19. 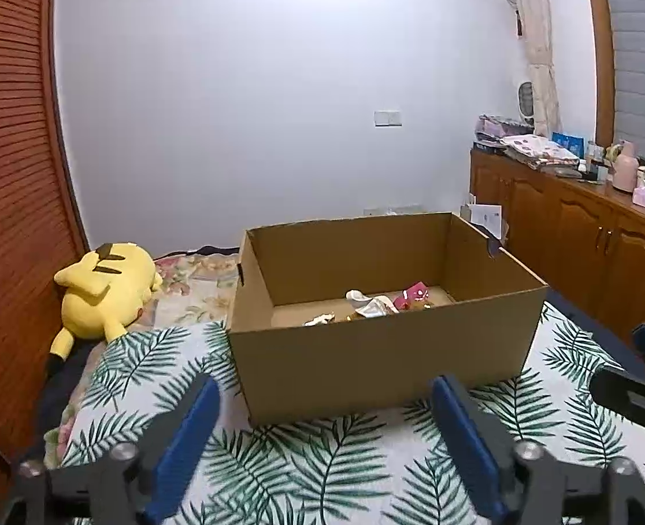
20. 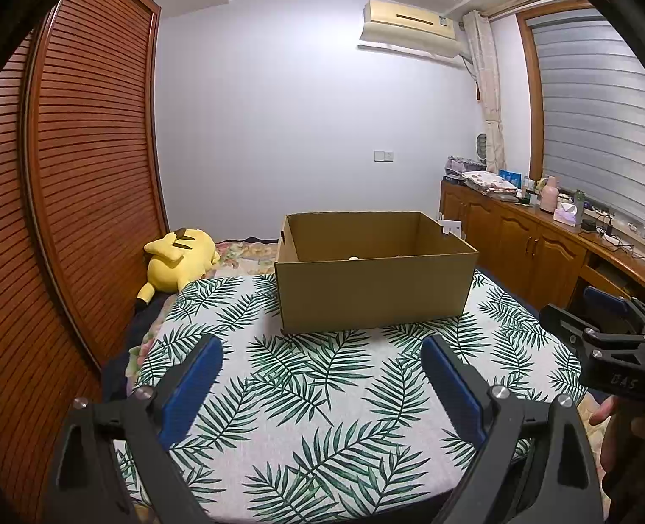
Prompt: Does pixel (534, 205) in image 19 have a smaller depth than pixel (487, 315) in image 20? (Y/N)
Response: N

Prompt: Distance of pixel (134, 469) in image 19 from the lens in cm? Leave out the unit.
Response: 6.9

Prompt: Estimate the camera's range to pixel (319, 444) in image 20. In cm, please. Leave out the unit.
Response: 22.3

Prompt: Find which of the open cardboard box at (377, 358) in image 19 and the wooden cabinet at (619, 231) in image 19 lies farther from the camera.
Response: wooden cabinet

